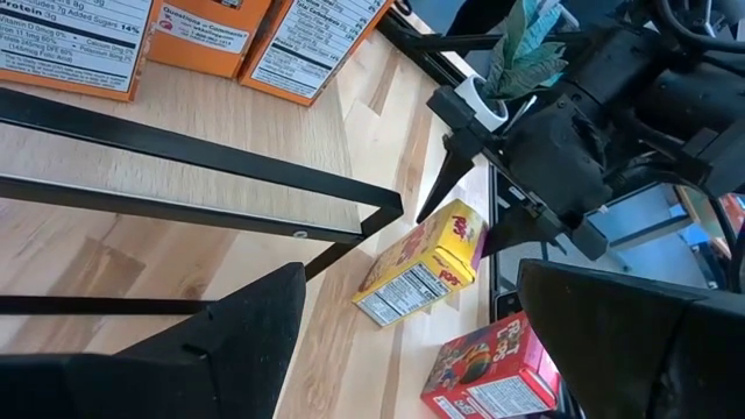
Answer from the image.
Range to the orange box near x=73, y=42? Reply in plain English. -> It's about 12.7 centimeters away.
Between the orange box near x=73, y=42 and the red box near x=495, y=377, how far is it? Reply in plain English. -> About 33.5 centimeters.
How far away from the viewer does the yellow box near x=425, y=268 sit? Reply in plain English. -> Estimated at 30.8 centimeters.
From this vantage point, how far off is the red box near x=495, y=377? Reply in plain English. -> The red box near x=495, y=377 sits about 31.0 centimeters away.
